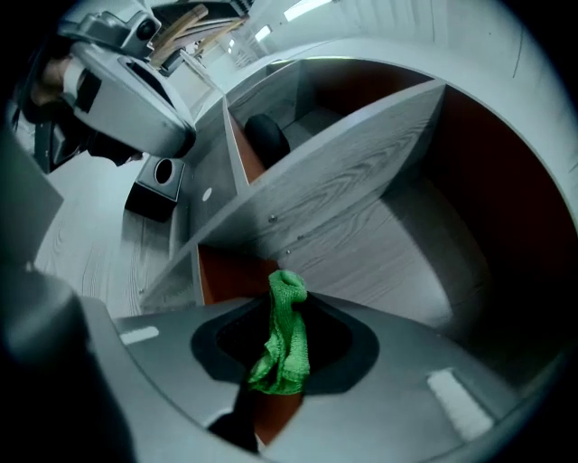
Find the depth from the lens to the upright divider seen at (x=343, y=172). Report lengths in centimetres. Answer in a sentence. The camera is 10.3 centimeters from the upright divider seen at (x=343, y=172).
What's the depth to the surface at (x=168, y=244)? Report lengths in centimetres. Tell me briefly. 30.6 centimeters or so.
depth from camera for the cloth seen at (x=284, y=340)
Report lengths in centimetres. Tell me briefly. About 7.2 centimeters from the camera.
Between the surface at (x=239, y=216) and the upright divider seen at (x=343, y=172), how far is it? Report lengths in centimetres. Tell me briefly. Straight line: 9.0 centimeters.
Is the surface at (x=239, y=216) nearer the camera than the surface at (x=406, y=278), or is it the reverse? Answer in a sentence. It looks like the surface at (x=239, y=216) is nearer.
